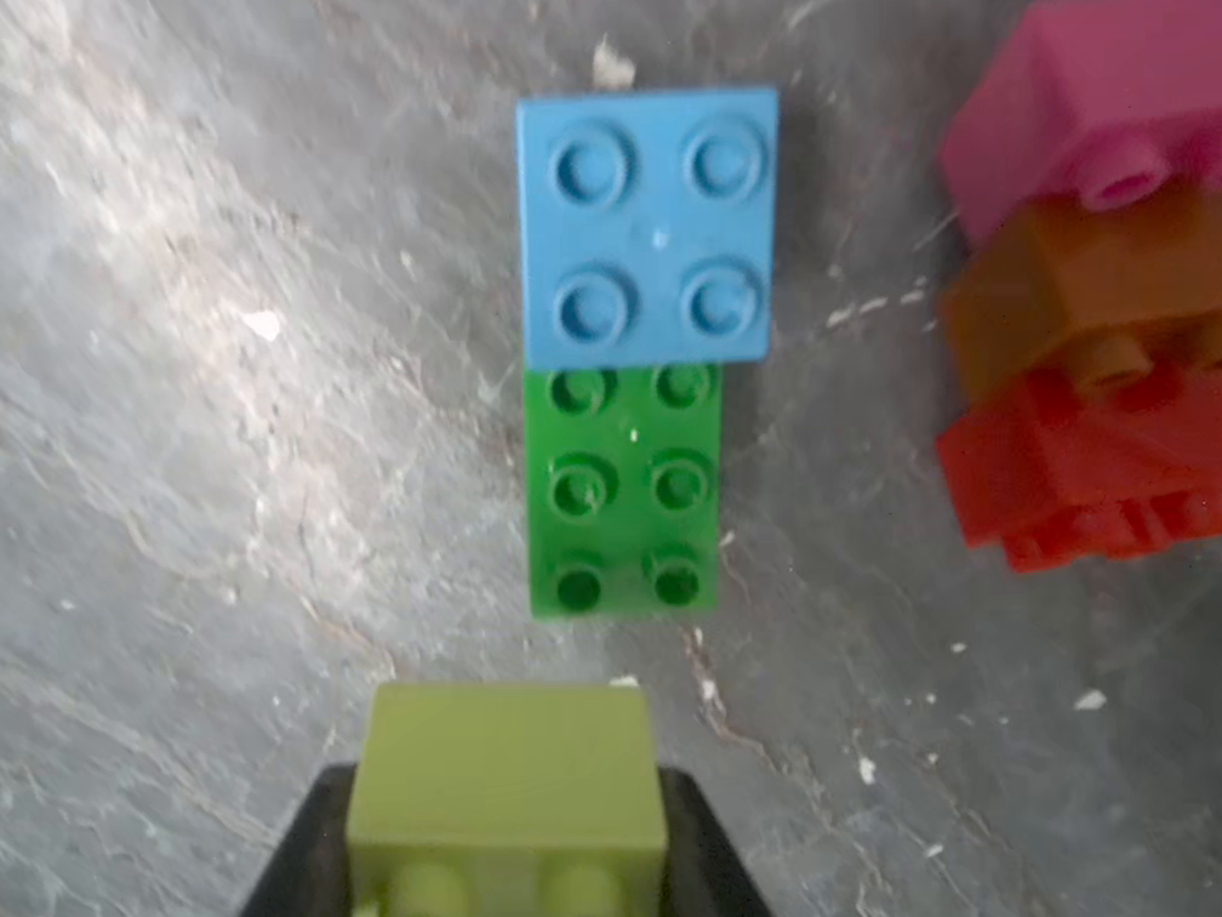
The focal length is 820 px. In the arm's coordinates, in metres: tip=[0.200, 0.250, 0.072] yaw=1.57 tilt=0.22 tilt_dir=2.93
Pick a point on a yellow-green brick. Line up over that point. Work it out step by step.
Yellow-green brick: at (508, 764)
Spot straight below the gripper: (524, 807)
Error right in the image ~ -0.002 m
Error up in the image ~ 0.012 m
Image right, in the arm's axes = (cos(yaw), sin(yaw)) = (cos(1.57), sin(1.57)) = (0.001, 1.000)
Image up, in the arm's axes = (-sin(yaw), cos(yaw)) = (-1.000, 0.001)
Move = error right * image right + error up * image up = -0.002 * (0.001, 1.000) + 0.012 * (-1.000, 0.001) = (-0.012, -0.002) m
Target = tip + move = (0.200, 0.250) + (-0.012, -0.002) = (0.188, 0.248) m
Distance to move = sqrt((-0.012)**2 + (-0.002)**2) = 0.012 m
Lined up already (within 0.02 m)? 0.012 < 0.02, so yes
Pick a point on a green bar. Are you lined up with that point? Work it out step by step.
Green bar: at (627, 495)
Spot straight below the gripper: (524, 807)
Error right in the image ~ 0.019 m
Error up in the image ~ 0.018 m
Image right, in the arm's axes = (cos(yaw), sin(yaw)) = (cos(1.57), sin(1.57)) = (0.001, 1.000)
Image up, in the arm's axes = (-sin(yaw), cos(yaw)) = (-1.000, 0.001)
Move = error right * image right + error up * image up = 0.019 * (0.001, 1.000) + 0.018 * (-1.000, 0.001) = (-0.018, 0.019) m
Target = tip + move = (0.200, 0.250) + (-0.018, 0.019) = (0.182, 0.269) m
Distance to move = sqrt((-0.018)**2 + 0.019**2) = 0.026 m
Lined up (within 0.02 m)? 0.026 >= 0.02, so no
